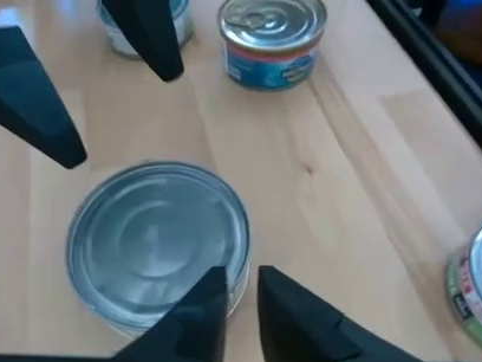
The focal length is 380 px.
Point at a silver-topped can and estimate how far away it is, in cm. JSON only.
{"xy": [271, 28], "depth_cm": 28.4}
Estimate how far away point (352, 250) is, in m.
0.233
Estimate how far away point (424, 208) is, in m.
0.243
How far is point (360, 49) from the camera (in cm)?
32.4
